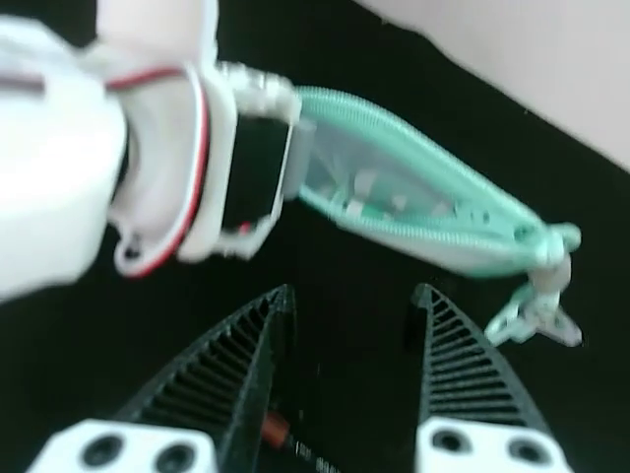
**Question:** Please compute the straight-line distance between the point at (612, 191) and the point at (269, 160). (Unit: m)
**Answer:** 0.404 metres

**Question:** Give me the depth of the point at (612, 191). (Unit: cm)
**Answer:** 41.6 centimetres

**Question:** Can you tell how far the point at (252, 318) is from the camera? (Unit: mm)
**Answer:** 122 millimetres

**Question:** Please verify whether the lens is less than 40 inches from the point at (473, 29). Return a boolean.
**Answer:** True

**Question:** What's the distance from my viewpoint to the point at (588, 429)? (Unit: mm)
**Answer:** 328 millimetres

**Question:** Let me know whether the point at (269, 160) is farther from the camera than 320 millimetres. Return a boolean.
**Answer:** False

